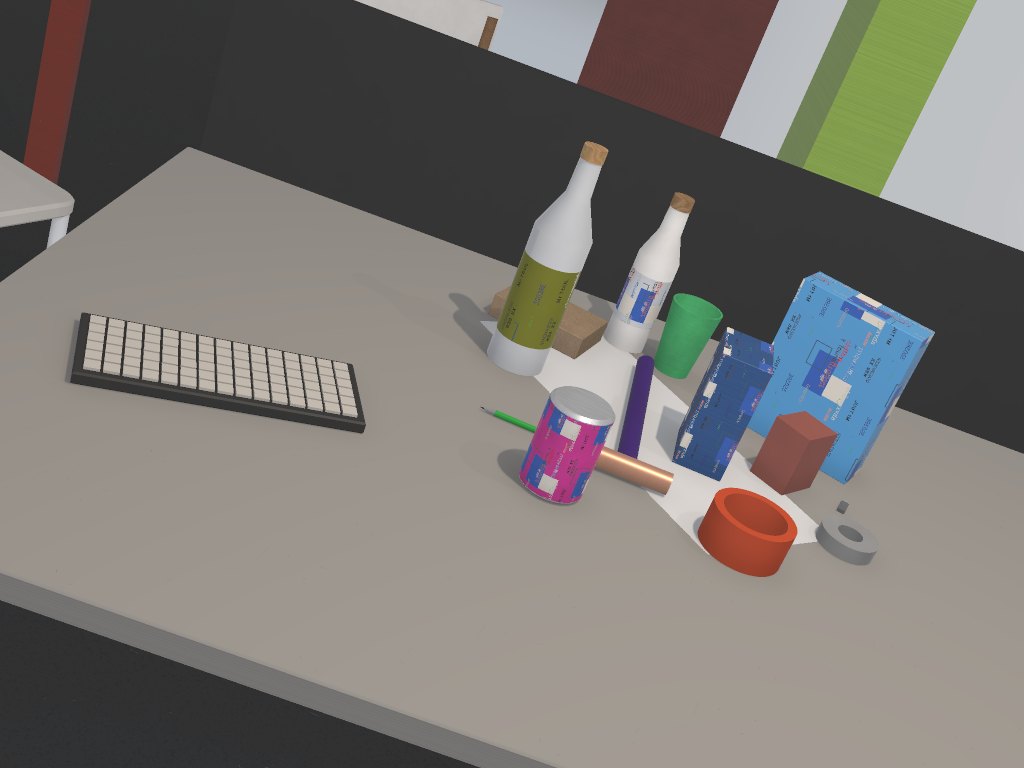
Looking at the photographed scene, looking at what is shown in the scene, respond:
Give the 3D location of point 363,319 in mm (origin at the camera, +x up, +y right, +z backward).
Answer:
(82, -188, -1587)

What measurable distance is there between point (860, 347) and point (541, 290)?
16.27 inches

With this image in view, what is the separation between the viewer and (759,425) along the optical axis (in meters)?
1.686

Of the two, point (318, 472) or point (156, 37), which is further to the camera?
point (156, 37)

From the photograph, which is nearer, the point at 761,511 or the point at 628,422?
the point at 761,511

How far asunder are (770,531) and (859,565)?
5.19 inches

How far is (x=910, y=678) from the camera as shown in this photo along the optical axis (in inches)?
50.72

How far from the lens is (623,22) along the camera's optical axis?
398.2 centimetres

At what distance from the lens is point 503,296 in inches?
67.71

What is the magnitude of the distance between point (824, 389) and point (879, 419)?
0.260ft

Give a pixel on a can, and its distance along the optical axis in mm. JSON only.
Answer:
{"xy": [566, 444], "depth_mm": 1315}

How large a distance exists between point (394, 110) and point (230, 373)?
2.512 feet

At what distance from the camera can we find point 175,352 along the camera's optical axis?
1326mm

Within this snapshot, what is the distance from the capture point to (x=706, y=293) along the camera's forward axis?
2.028m

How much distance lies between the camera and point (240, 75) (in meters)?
1.963

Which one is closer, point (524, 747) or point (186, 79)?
point (524, 747)

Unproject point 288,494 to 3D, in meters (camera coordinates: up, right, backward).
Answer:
(-0.106, -0.214, -1.201)

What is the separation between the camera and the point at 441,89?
193.7cm

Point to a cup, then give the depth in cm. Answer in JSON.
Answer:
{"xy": [685, 334], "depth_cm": 172.1}
